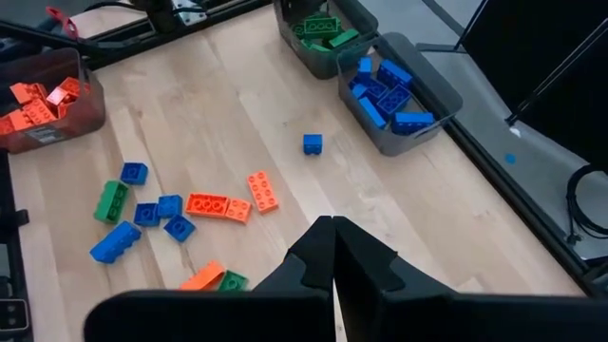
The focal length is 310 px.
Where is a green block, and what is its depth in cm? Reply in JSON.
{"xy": [110, 204], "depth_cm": 47.9}
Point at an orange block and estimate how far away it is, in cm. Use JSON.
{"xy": [267, 203], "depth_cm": 48.8}
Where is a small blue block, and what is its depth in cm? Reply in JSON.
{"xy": [178, 227], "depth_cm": 47.6}
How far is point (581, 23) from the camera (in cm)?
111.9
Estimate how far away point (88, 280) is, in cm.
45.9
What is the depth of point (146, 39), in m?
0.643
